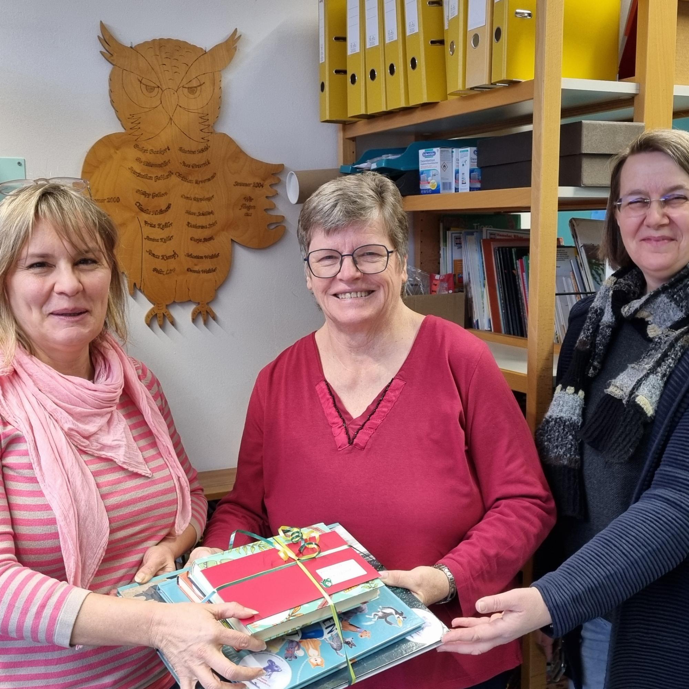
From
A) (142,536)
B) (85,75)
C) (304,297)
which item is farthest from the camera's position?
(304,297)

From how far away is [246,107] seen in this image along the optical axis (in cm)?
239

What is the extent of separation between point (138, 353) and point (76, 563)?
1122 mm

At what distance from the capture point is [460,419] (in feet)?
4.99

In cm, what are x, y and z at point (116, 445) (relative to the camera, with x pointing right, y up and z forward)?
(-46, -21, 142)

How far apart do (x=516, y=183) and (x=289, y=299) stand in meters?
0.98

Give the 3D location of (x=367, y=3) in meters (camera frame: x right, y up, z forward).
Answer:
(0.07, 1.07, 2.21)

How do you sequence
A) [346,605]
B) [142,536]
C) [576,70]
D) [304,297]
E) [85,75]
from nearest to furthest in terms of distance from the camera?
[346,605] → [142,536] → [576,70] → [85,75] → [304,297]

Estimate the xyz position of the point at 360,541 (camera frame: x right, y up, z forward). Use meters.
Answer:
(0.03, -0.41, 1.48)

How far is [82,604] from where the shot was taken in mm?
1180

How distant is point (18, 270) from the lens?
4.45ft

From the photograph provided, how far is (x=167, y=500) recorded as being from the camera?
1488 millimetres

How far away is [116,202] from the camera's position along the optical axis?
87.5 inches

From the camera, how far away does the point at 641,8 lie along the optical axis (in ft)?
5.74

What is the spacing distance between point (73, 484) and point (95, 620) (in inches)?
10.3

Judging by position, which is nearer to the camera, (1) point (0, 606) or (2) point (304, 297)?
(1) point (0, 606)

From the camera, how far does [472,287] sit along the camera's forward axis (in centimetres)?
247

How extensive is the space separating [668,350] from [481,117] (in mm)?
1152

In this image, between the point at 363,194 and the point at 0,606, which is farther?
the point at 363,194

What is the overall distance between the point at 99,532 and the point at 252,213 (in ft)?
4.48

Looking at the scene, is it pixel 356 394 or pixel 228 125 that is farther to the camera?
pixel 228 125

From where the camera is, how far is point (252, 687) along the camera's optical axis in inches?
42.1

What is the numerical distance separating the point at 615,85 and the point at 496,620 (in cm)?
130
